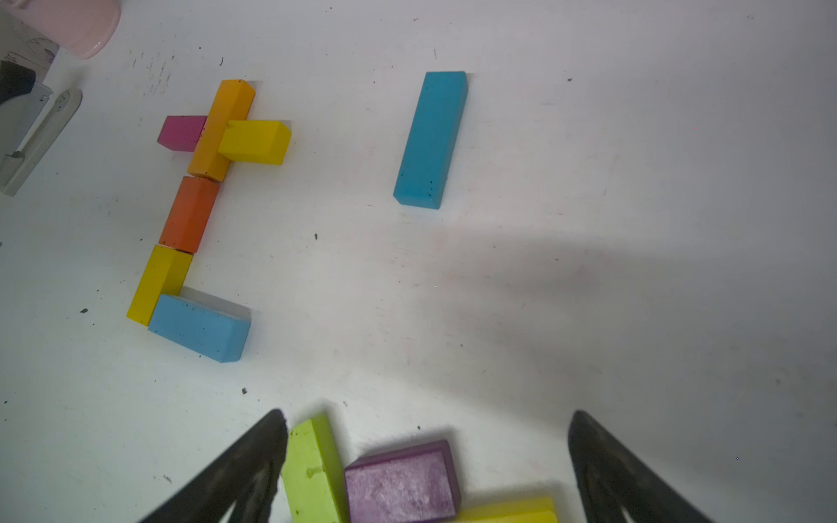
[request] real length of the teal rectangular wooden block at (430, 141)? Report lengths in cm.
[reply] roughly 9 cm
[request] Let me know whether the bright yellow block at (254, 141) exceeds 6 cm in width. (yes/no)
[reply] no
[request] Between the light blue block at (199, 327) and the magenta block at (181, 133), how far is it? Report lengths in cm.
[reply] roughly 18 cm
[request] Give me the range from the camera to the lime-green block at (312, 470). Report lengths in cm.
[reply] roughly 17 cm
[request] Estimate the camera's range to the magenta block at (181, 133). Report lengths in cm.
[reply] roughly 28 cm
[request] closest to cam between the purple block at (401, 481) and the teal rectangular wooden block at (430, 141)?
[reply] the purple block
